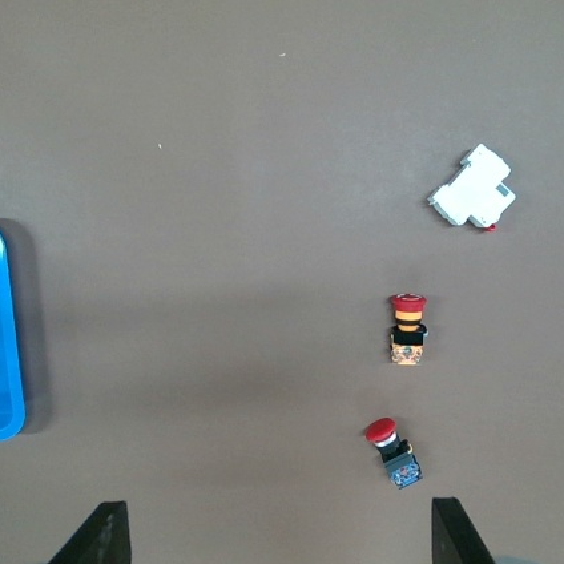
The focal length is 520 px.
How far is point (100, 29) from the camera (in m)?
0.555
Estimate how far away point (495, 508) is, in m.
0.638
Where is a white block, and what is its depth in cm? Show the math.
Position in the image: (471, 186)
Opposite edges: (450, 224), (505, 163)
Size in the image = √((505 − 450)² + (224 − 163)²) = 82 px
Real size ≈ 8.3 cm
Depth = focal length × real size / size in the image = 520 × 8.3 / 82 = 52.6 cm
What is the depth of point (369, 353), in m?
0.608
